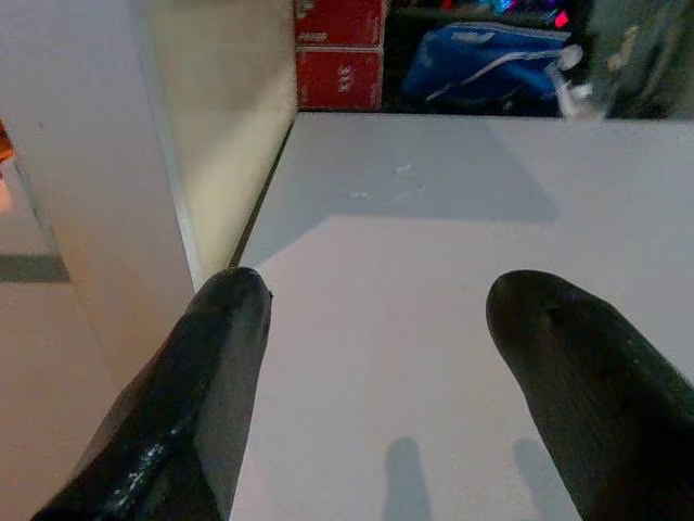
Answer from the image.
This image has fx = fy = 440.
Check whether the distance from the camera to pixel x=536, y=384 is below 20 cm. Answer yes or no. Yes.
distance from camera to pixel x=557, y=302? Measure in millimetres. About 82 mm.
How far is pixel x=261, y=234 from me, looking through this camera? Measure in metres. About 0.375 m.
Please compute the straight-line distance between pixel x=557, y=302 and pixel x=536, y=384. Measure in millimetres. About 17 mm.
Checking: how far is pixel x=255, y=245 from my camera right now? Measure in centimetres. About 36.2 cm.
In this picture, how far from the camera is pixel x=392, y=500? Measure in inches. About 7.5 in.
